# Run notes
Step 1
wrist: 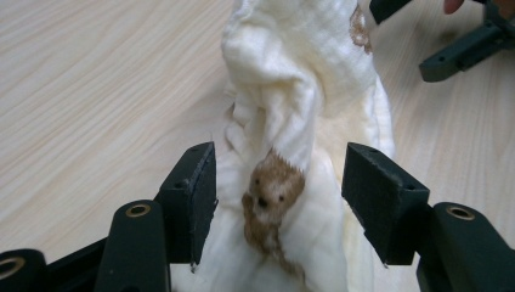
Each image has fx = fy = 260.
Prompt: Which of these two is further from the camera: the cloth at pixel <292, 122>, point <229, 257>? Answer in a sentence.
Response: That's point <229, 257>.

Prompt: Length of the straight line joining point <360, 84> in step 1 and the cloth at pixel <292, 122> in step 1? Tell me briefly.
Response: approx 5.8 centimetres

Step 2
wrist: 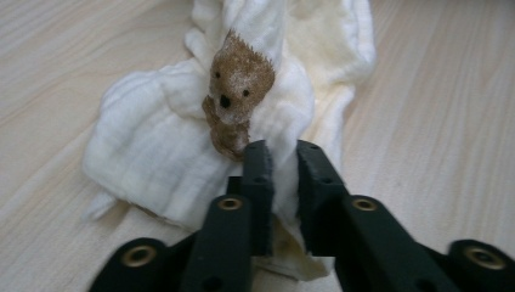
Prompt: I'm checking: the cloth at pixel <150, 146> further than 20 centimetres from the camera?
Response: No

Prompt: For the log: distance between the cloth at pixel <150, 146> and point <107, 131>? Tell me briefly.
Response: Roughly 1.5 centimetres.

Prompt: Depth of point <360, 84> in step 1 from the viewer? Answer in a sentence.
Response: Its depth is about 14.3 centimetres.

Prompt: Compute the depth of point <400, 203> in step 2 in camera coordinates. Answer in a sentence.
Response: It's 12.1 centimetres away.

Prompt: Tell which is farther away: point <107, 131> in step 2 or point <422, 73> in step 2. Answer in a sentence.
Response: That's point <422, 73> in step 2.

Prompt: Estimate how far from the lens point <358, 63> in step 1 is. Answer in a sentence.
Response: The depth is 13.7 centimetres.

